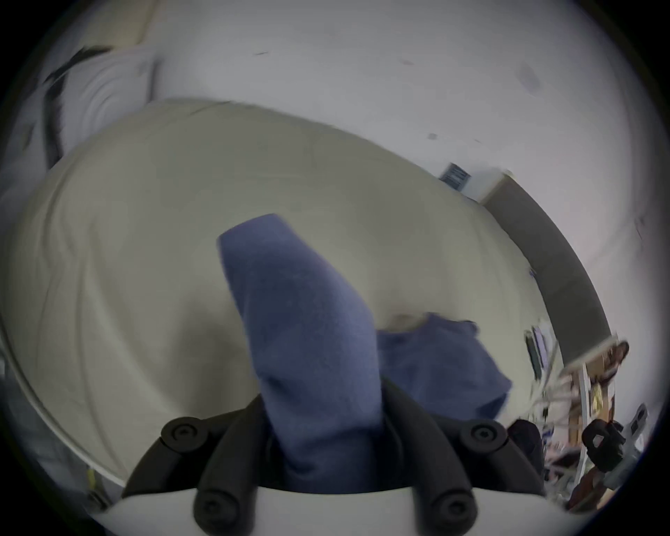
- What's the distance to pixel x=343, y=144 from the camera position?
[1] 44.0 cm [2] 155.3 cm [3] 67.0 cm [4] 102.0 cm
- 3
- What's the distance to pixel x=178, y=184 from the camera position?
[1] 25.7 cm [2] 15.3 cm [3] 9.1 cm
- 1
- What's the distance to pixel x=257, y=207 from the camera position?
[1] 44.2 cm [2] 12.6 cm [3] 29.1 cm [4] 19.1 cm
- 3
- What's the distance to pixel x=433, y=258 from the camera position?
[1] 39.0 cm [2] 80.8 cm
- 1
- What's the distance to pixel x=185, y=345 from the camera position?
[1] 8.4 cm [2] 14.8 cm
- 2
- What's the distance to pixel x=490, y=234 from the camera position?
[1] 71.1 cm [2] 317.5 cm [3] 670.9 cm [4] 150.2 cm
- 1
